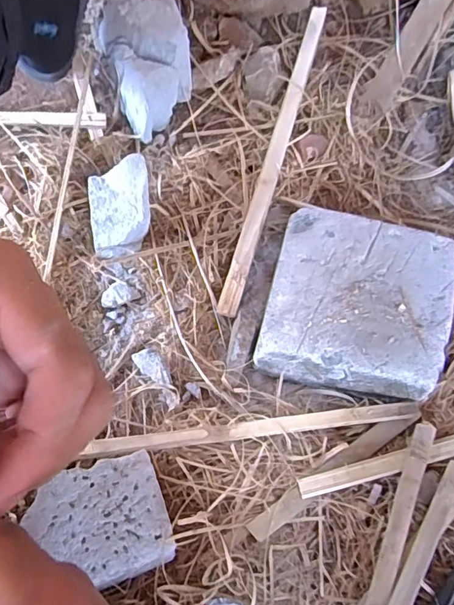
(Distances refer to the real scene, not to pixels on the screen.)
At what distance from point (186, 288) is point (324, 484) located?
11.61 inches

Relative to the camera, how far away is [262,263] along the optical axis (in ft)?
2.25

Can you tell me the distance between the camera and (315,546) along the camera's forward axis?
0.49m

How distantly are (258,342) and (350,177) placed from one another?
326 millimetres

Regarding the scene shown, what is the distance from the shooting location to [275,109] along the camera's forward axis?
76.2 centimetres

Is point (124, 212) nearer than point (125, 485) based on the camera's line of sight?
No

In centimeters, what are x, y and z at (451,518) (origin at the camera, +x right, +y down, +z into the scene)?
(23.1, 22.4, 48.3)

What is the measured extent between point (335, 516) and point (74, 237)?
473mm

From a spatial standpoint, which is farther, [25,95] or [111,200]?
[25,95]

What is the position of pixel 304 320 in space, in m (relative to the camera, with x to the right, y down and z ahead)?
(0.084, 0.023, 0.537)

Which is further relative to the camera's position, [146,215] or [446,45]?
[446,45]

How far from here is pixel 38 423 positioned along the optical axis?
124 millimetres

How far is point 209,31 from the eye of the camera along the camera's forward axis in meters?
0.81

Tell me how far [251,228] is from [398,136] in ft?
0.99

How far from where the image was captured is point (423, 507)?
1.630 feet

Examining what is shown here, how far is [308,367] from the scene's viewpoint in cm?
54.3

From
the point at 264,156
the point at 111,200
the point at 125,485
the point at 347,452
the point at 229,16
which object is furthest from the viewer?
the point at 229,16

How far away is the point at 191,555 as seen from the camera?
0.47 meters

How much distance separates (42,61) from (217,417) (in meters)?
0.51

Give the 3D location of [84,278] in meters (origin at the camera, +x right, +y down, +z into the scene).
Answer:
(-0.186, -0.028, 0.612)

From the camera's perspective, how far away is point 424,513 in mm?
493

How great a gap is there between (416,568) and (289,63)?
73.3 centimetres

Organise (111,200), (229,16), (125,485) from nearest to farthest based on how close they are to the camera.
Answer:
(125,485), (111,200), (229,16)
